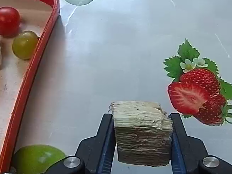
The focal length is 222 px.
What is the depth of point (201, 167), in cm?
7.3
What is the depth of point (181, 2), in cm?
28.1
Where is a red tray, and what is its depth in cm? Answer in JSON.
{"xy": [32, 72], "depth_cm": 16.9}
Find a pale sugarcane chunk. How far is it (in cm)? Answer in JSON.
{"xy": [142, 136], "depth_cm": 9.8}
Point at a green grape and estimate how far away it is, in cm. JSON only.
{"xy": [24, 44], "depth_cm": 18.3}
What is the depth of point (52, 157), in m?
0.15
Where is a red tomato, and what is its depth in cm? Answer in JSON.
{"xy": [5, 21], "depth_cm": 19.0}
